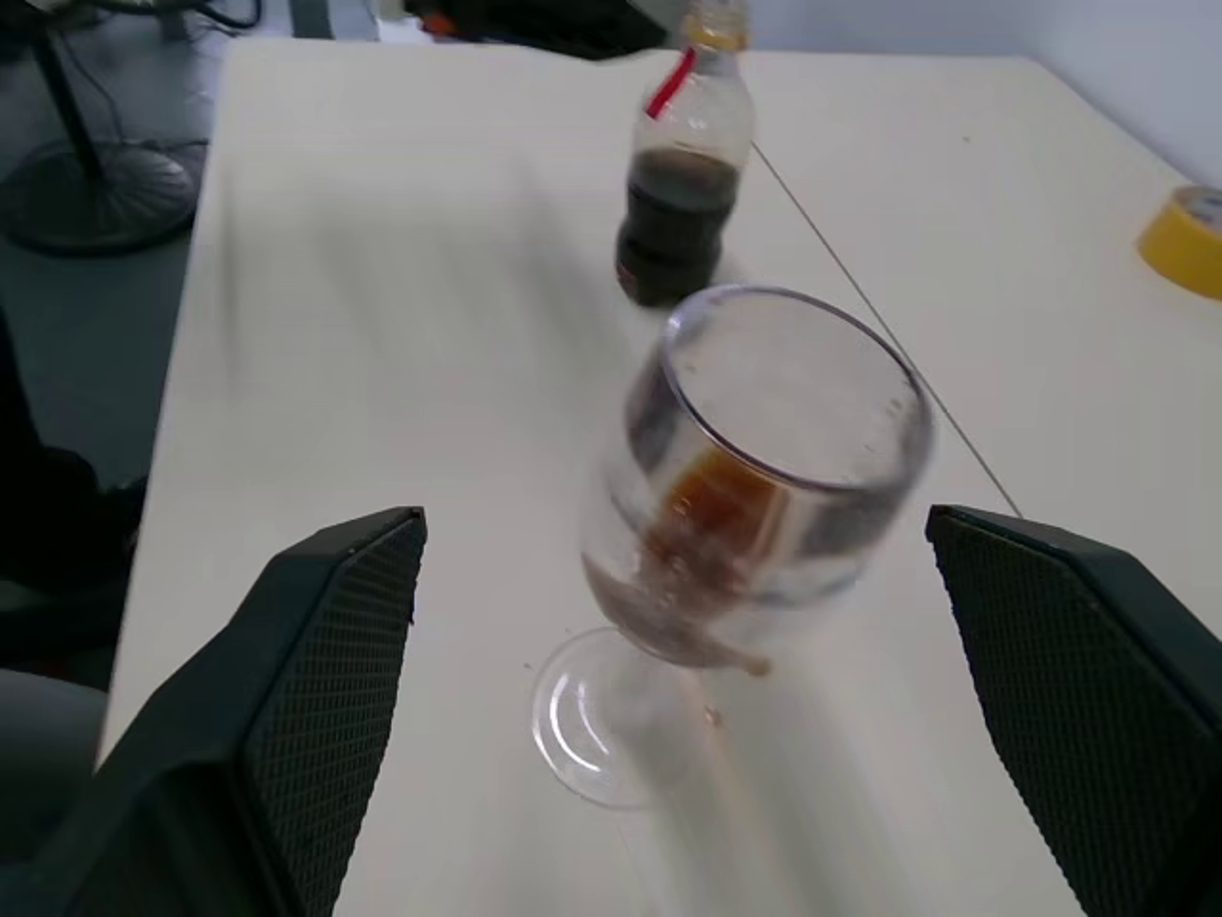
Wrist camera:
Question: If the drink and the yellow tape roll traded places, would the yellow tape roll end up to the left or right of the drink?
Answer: Left

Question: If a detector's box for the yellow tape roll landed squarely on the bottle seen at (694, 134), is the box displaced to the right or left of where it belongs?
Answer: Left

